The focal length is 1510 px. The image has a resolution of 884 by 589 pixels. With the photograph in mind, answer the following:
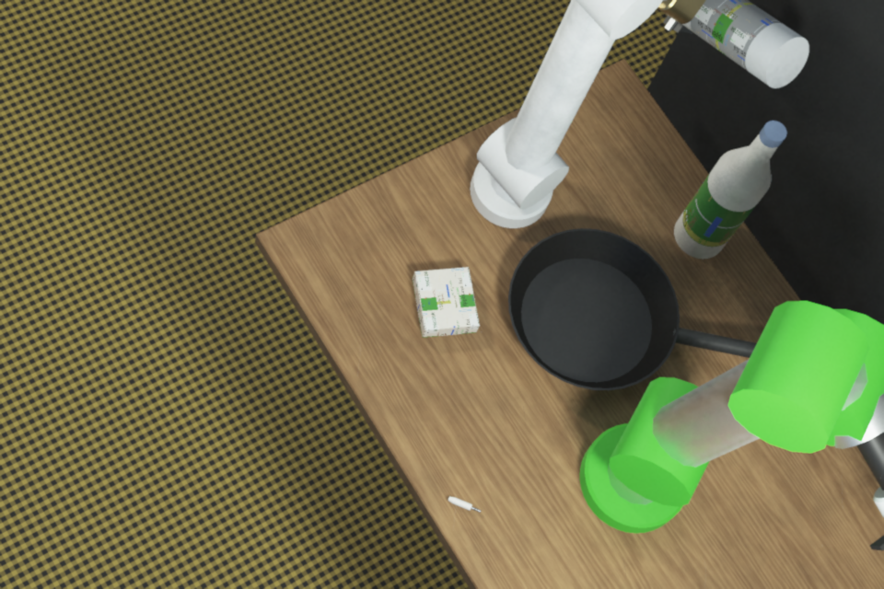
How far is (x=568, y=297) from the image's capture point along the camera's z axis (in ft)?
6.886

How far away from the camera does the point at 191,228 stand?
117.26 inches

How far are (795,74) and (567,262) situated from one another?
401 millimetres

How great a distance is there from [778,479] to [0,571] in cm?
139.3

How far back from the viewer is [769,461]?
2.053 meters

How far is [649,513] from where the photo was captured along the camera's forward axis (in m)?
1.957

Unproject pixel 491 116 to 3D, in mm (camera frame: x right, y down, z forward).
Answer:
(104, -378, 3199)

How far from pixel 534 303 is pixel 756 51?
45.0 centimetres

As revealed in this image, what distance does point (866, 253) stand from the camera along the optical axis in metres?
2.188

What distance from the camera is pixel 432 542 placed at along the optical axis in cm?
280.3

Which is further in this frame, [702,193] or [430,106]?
[430,106]

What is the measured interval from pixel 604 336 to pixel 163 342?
1092 mm

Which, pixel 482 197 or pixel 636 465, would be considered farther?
pixel 482 197

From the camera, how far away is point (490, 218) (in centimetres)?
212.0

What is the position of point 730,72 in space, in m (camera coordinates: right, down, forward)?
(0.436, -0.336, 2.278)

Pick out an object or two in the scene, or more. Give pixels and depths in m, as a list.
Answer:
- box [445,302]: 2.039 m

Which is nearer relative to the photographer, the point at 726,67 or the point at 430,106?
the point at 726,67

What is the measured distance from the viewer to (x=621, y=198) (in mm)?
2182
